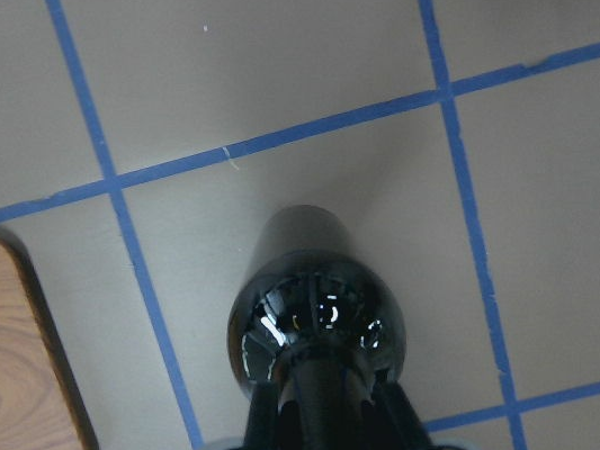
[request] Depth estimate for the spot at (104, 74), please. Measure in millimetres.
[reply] 359
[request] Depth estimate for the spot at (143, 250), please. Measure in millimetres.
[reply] 381
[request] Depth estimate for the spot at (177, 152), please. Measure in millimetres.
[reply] 368
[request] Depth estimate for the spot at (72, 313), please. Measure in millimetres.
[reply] 390
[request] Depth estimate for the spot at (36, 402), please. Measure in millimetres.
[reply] 401
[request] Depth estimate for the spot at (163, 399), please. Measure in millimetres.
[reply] 402
